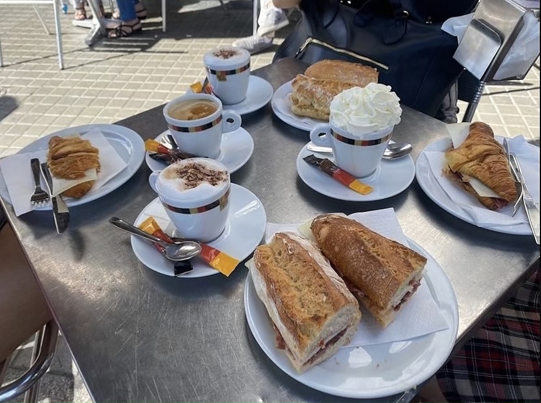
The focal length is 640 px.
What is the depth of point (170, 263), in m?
0.687
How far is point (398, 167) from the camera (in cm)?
82.2
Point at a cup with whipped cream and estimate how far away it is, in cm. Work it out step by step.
Location: (360, 127)
Opposite edges: (338, 165), (383, 85)
Size in pixels = √((383 - 338)² + (165 - 85)²) = 92 px
True size ≈ 11.1 cm
Distance = focal length × true size / size in pixels = 640 × 11.1 / 92 = 77.2 cm
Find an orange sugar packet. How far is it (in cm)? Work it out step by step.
Location: (206, 249)
Opposite edges: (141, 223), (234, 267)
Size in pixels = √((234 - 141)² + (267 - 223)²) = 103 px
True size ≈ 11.0 cm
Distance = focal length × true size / size in pixels = 640 × 11.0 / 103 = 68.3 cm
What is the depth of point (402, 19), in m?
1.038
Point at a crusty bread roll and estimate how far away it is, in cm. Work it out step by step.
Location: (304, 299)
Opposite edges: (275, 234), (330, 356)
Size in pixels = √((330 - 275)² + (356 - 234)²) = 134 px
True size ≈ 12.3 cm
Distance = focal length × true size / size in pixels = 640 × 12.3 / 134 = 58.7 cm
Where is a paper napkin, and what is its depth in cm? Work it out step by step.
Location: (411, 312)
Opposite edges: (349, 215), (419, 335)
Size in pixels = √((419 - 349)² + (335 - 215)²) = 139 px
True size ≈ 13.4 cm
Distance = focal length × true size / size in pixels = 640 × 13.4 / 139 = 61.7 cm
